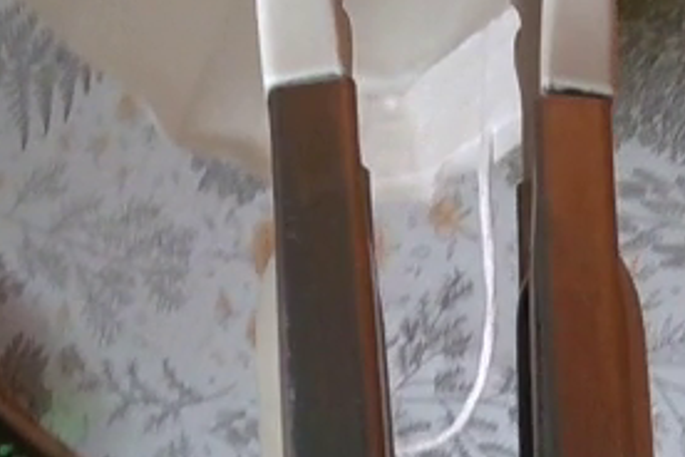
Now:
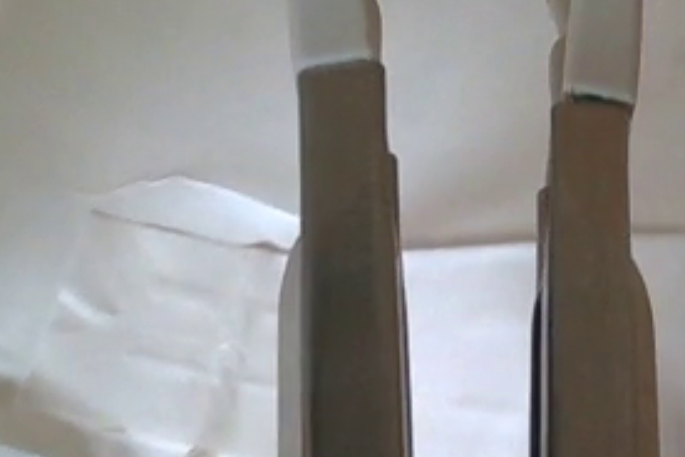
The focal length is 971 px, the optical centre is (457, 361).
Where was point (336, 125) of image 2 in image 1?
moved
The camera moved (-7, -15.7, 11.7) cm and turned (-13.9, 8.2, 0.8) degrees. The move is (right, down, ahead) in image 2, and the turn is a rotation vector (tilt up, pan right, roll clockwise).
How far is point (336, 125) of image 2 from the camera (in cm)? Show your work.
In image 1: it moved, so can't triangulate
Estimated depth ~ 8.3 cm
